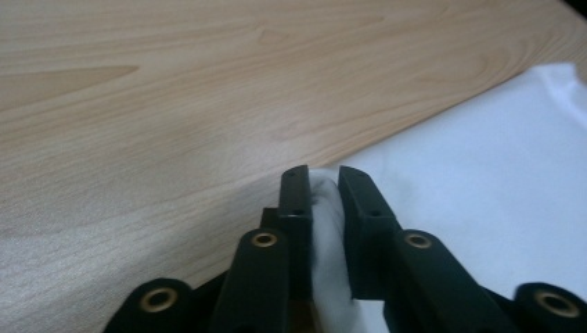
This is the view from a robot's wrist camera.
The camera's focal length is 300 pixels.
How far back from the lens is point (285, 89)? ~14.8 centimetres
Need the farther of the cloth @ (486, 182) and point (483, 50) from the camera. point (483, 50)
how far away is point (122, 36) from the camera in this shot ~13.2 centimetres
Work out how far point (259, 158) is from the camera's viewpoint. ~12.2 centimetres
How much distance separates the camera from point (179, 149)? ~11.3 centimetres
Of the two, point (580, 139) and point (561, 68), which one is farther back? point (561, 68)
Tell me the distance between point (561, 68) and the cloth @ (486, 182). ~17.9 centimetres
